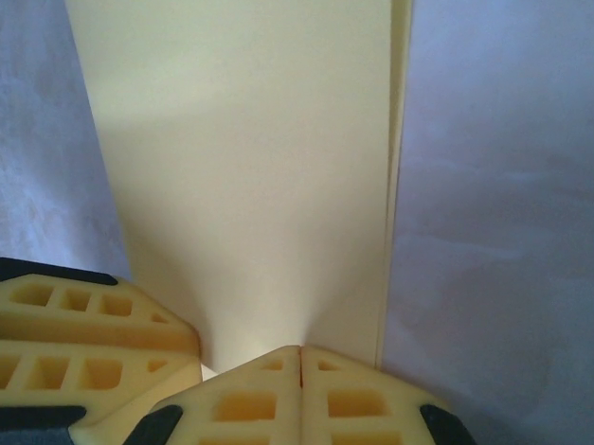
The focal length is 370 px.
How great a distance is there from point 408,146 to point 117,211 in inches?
4.80

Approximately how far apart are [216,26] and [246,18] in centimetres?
1.1

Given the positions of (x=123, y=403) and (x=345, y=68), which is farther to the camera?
(x=123, y=403)

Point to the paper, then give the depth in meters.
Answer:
(242, 155), 0.096 meters

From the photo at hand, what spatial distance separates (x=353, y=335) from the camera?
84mm

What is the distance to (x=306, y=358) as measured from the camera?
3.25 inches

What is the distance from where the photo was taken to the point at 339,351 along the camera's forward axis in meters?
0.087

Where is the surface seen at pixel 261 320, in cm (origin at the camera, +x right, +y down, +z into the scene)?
(-1.0, 2.7, 10.3)

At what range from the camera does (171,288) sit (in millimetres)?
131

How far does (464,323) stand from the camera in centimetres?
6.7

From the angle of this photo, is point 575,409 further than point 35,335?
No

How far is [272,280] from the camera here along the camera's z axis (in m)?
0.097

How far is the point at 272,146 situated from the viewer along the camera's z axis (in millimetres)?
89

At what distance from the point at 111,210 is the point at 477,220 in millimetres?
142

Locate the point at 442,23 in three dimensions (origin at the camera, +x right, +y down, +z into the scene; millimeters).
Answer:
(24, -33, 61)

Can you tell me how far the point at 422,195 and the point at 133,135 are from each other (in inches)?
4.07

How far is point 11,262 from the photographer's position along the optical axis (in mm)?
121
